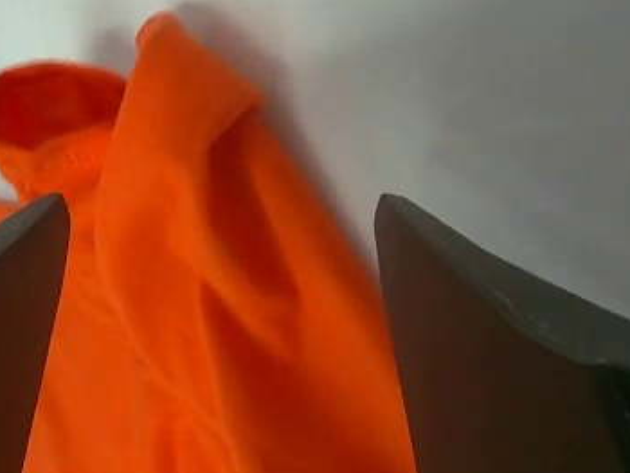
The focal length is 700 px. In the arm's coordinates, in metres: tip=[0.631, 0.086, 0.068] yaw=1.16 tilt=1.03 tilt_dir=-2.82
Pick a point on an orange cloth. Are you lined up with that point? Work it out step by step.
Orange cloth: pixel (224, 414)
Going straight down, the gripper lands at: (359, 178)
Gap right in the picture ≈ -0.032 m
Gap up in the picture ≈ -0.074 m
Picture right, in the arm's axes = (cos(yaw), sin(yaw)) = (cos(1.16), sin(1.16)) = (0.399, 0.917)
Picture up, in the arm's axes = (-sin(yaw), cos(yaw)) = (-0.917, 0.399)
Move = gap right × picture right + gap up × picture up = -0.032 × (0.399, 0.917) + (-0.074) × (-0.917, 0.399) = (0.055, -0.059) m
Target = tip + move = (0.631, 0.086) + (0.055, -0.059) = (0.686, 0.027) m
Distance to move = √(0.055² + (-0.059)²) = 0.081 m
Lined up (within 0.02 m)? 0.081 ≥ 0.02, so no
